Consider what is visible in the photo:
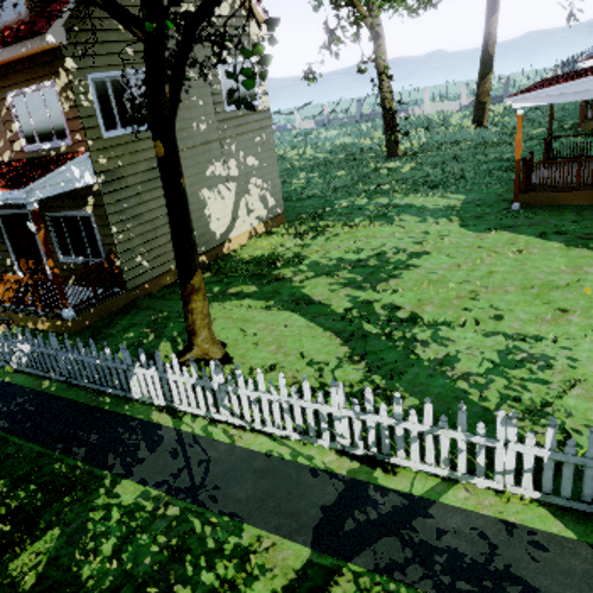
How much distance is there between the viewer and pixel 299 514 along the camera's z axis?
20.6 ft

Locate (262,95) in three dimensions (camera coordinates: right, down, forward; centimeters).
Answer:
(-121, -661, 1863)

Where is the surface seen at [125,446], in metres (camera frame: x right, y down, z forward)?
(-2.65, 2.34, 8.00)

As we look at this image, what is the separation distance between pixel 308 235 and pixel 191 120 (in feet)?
16.6

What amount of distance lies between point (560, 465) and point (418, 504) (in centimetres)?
176

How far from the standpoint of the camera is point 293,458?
7.30 meters

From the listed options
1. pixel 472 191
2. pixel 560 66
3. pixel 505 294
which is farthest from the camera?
pixel 560 66

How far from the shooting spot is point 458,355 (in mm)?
9212

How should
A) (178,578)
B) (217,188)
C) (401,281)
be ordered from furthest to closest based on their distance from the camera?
(217,188) → (401,281) → (178,578)

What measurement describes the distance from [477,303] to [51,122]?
1064 centimetres

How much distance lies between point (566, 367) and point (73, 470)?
298 inches

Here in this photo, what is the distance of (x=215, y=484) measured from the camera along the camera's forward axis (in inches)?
274

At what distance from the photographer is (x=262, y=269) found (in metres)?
15.3

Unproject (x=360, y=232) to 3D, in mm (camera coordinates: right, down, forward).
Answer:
(1942, -1946, 17471)

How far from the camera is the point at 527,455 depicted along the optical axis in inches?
233

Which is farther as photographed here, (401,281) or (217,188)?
(217,188)

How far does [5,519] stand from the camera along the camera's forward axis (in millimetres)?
6659

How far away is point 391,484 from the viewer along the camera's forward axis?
6.62 meters

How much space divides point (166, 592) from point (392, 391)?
445cm

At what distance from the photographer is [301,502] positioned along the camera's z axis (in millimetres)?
6452

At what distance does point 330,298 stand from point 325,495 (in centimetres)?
645

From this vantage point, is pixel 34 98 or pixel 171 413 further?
pixel 34 98
